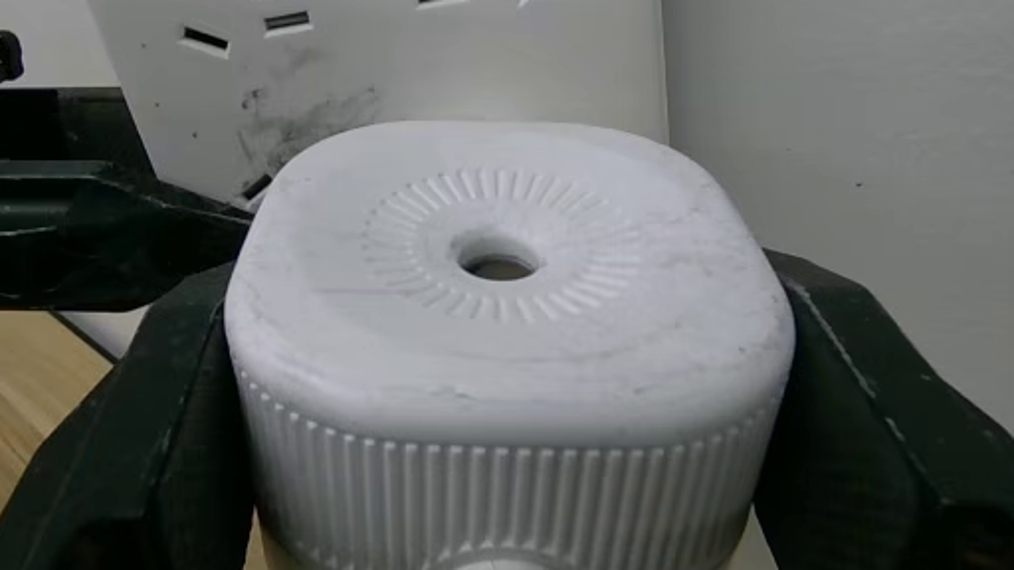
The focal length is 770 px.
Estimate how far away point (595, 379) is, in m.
0.064
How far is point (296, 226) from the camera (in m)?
0.084
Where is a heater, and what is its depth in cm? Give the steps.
Pixel: (506, 353)
Edge pixels: (238, 386), (783, 386)
Apparent span = 783 − 238 = 545 px
Actual span ≈ 4.9 cm
Distance from the camera = focal length × actual span ÷ apparent span = 770 × 4.9 ÷ 545 = 6.9 cm
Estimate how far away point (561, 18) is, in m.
0.110
